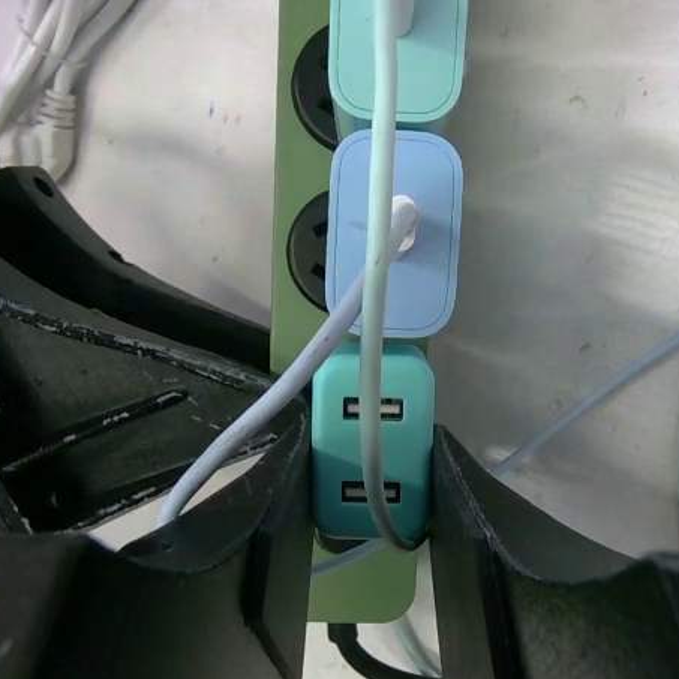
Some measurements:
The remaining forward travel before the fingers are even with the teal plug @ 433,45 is five centimetres.
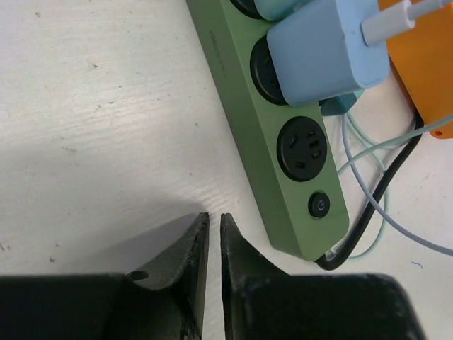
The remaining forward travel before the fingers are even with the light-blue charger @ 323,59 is three centimetres.
